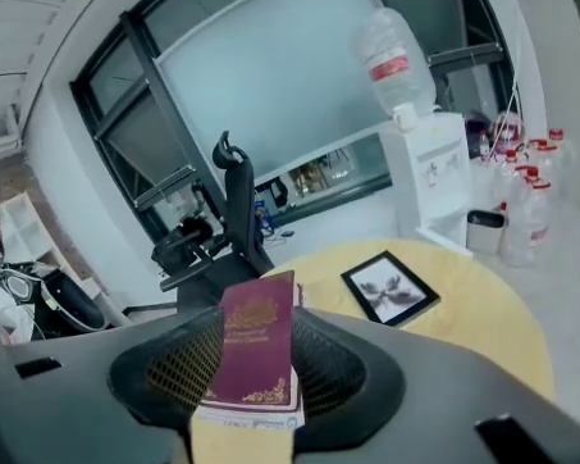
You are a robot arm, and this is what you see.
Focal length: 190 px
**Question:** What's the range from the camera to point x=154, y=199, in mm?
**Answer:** Estimated at 1445 millimetres.

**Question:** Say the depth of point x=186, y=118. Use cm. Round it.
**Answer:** 116 centimetres from the camera.

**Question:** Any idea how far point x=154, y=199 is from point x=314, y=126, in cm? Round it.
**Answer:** 147 centimetres or so.

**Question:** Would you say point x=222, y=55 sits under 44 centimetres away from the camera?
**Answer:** Nope

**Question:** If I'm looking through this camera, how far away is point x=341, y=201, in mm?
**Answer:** Close to 1419 millimetres.

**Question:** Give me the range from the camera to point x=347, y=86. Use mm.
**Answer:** I'd estimate 1051 millimetres.

